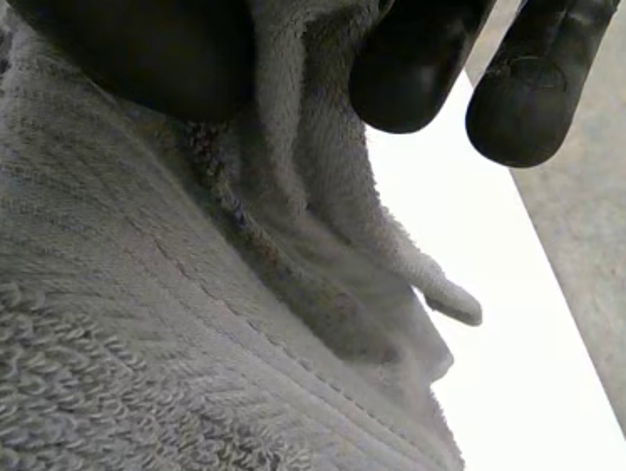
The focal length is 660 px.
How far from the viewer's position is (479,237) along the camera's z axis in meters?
0.494

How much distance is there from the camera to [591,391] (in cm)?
55.7

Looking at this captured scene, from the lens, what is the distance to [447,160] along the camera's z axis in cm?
50.7

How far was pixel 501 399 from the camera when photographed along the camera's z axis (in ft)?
1.287

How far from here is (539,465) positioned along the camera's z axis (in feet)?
1.303

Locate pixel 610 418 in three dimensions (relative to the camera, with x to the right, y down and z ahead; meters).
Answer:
(0.248, 0.151, 0.568)

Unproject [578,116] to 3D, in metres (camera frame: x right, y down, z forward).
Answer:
(0.275, -0.123, 0.676)

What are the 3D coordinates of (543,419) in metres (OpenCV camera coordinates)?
(0.146, 0.116, 0.432)

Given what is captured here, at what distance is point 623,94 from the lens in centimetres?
65.3

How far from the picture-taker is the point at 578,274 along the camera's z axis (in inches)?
25.08

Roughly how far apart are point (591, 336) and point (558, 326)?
0.071 m

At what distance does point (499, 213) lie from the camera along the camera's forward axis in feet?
1.877

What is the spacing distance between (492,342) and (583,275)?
0.858ft

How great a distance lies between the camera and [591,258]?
633 millimetres

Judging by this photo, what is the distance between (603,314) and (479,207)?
0.607 ft
